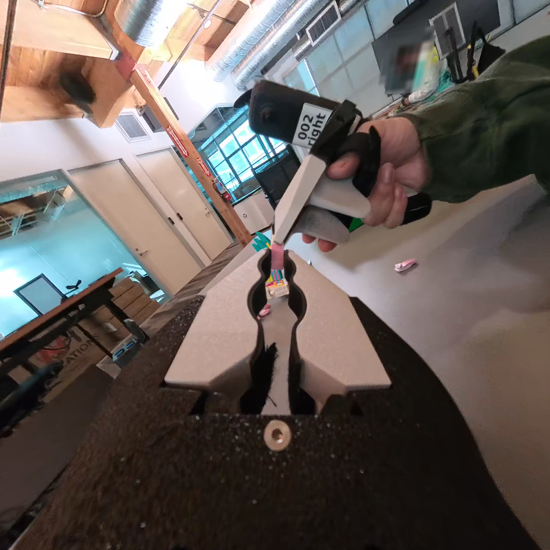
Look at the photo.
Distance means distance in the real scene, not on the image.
[request] Work out how far the spot at pixel (18, 324) is from the spot at pixel (503, 15). Round it.
[reply] ~8.5m
[request] Give me the range from the camera to the spot at pixel (18, 324). Round it.
[reply] ~2.7m
[request] I need to know if the spot at pixel (498, 206) is closer than 0.6m to the camera.
[reply] yes
[request] Estimate the camera's range to the spot at pixel (481, 13). Round it.
[reply] ~3.5m
[request] Is the spot at pixel (528, 281) nearer than 0.089m to the camera or not?
[reply] no
